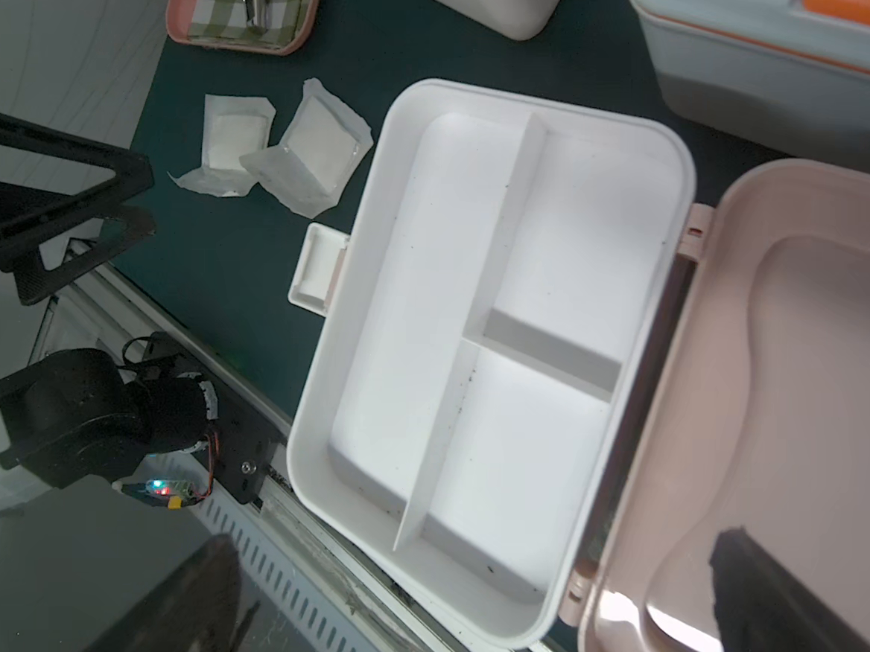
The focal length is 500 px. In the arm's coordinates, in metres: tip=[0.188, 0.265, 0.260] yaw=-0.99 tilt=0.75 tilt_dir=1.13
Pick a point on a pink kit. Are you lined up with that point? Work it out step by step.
Pink kit: at (489, 346)
Spot straight below the gripper: (598, 462)
Gap right in the picture ≈ -0.054 m
Gap up in the picture ≈ 0.045 m
Picture right, in the arm's axes = (cos(yaw), sin(yaw)) = (cos(-0.99), sin(-0.99)) = (0.549, -0.836)
Picture up, in the arm's axes = (-sin(yaw), cos(yaw)) = (0.836, 0.549)
Move = gap right × picture right + gap up × picture up = -0.054 × (0.549, -0.836) + 0.045 × (0.836, 0.549) = (0.008, 0.070) m
Goal = tip + move = (0.188, 0.265) + (0.008, 0.070) = (0.196, 0.335) m
Length of the move = √(0.008² + 0.070²) = 0.070 m
Lined up (within 0.02 m)? 0.070 ≥ 0.02, so no
